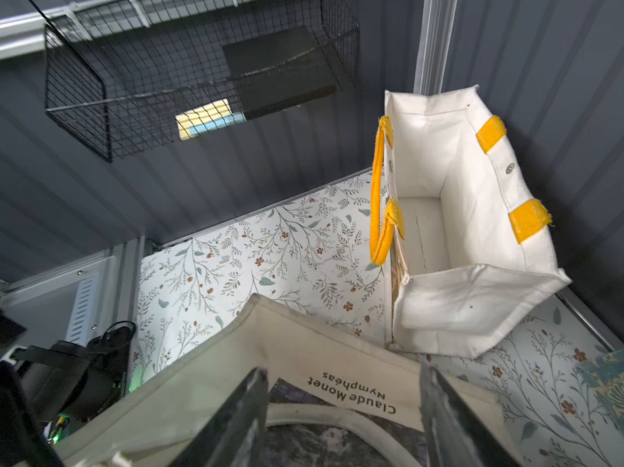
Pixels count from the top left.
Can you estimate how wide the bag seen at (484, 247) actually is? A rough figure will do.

23 cm

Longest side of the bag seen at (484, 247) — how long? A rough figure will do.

35 cm

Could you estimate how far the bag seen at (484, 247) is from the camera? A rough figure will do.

35 cm

